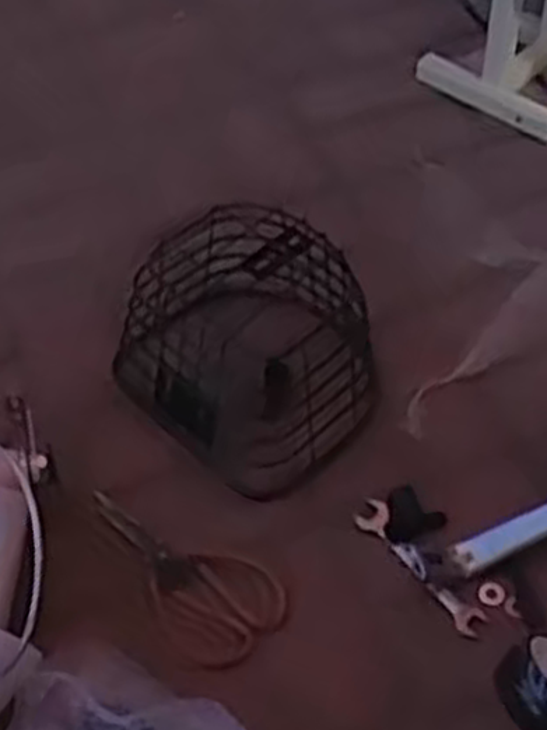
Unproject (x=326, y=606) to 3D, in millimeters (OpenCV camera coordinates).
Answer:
(45, 205, 901)

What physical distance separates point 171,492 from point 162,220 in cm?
35.1

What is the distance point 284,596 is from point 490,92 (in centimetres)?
69.4

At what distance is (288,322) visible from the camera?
100.5 cm

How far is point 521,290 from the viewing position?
108.5 centimetres

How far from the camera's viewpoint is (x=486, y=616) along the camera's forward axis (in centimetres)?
88.8

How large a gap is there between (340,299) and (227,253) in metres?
0.12

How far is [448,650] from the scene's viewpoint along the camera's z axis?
2.870 feet

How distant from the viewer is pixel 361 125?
1315mm

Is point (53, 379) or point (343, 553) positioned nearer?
point (343, 553)

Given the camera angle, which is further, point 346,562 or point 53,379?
point 53,379

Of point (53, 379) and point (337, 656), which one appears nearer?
point (337, 656)

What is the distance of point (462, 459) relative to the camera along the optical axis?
38.99 inches

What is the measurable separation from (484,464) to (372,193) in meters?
0.36

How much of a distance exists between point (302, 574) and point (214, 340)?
0.21 metres

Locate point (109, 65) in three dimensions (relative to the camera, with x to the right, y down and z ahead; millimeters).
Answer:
(-199, -360, 1345)

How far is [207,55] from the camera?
1.40 meters

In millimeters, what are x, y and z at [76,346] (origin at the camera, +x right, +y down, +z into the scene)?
(-205, -18, 1128)

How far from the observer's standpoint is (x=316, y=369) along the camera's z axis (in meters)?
0.94

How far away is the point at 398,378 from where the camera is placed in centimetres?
103.1

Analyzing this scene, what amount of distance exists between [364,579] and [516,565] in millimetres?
131
